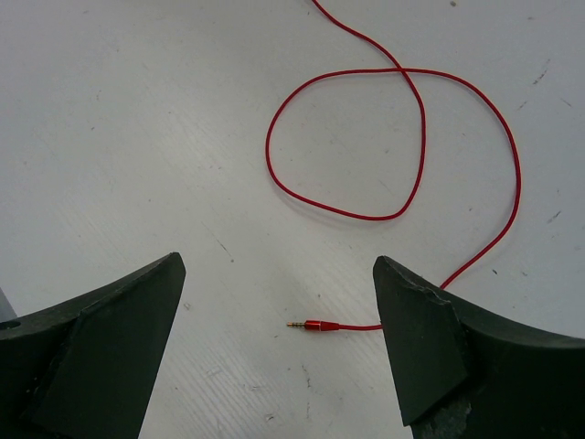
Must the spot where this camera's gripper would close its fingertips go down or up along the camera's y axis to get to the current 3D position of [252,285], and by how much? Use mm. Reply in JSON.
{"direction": "down", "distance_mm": 30}

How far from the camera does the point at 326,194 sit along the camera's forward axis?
29.6 centimetres

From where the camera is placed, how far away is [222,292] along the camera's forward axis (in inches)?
10.82

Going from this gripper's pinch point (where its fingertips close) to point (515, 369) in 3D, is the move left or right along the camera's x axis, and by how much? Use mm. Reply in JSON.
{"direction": "right", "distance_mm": 44}

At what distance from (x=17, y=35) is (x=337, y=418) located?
1.538ft

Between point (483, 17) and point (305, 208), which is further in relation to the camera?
point (483, 17)

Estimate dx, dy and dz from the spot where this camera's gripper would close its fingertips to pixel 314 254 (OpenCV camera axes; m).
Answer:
(0.024, 0.007, 0.131)

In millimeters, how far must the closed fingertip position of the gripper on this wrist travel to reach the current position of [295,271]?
130

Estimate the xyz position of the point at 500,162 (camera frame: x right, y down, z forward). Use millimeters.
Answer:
(174, -52, 297)

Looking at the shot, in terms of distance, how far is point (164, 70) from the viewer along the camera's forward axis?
0.342m

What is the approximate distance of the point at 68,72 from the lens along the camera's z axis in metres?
0.347

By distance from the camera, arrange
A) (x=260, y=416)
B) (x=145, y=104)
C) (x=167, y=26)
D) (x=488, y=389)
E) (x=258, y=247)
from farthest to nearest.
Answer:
(x=167, y=26) → (x=145, y=104) → (x=258, y=247) → (x=260, y=416) → (x=488, y=389)

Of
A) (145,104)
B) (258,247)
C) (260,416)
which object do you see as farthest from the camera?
(145,104)

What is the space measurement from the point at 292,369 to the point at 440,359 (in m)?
0.185

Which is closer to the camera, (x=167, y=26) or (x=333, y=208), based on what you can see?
(x=333, y=208)

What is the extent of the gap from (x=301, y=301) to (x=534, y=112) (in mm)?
261

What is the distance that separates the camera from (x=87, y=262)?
0.287 m

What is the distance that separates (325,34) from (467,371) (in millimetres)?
347

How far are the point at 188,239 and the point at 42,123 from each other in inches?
7.41

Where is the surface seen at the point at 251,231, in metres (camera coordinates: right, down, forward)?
(-0.033, 0.006, 0.289)

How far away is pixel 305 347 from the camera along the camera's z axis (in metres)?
0.260

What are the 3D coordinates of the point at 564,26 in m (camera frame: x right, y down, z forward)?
(0.257, -0.187, 0.336)

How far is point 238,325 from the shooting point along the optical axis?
0.267 m

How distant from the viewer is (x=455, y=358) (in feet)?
0.264

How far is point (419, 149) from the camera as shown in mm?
304

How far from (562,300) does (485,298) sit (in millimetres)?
56
